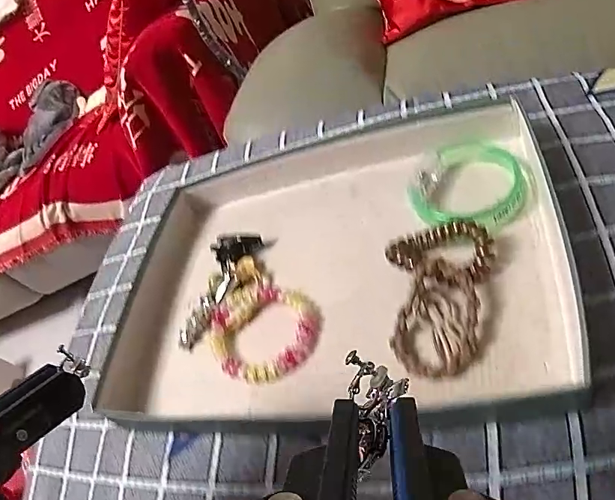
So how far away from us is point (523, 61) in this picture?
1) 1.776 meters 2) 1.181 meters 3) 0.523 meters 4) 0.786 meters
3) 0.523 meters
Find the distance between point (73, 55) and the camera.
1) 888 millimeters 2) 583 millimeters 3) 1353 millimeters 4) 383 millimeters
3) 1353 millimeters
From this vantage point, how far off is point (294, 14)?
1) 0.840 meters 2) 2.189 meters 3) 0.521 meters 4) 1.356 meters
4) 1.356 meters
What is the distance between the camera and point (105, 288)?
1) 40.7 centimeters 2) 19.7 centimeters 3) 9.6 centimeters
1) 40.7 centimeters
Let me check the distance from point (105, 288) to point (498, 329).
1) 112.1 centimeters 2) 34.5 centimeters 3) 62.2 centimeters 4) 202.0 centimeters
2) 34.5 centimeters
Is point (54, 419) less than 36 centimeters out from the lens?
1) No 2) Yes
2) Yes
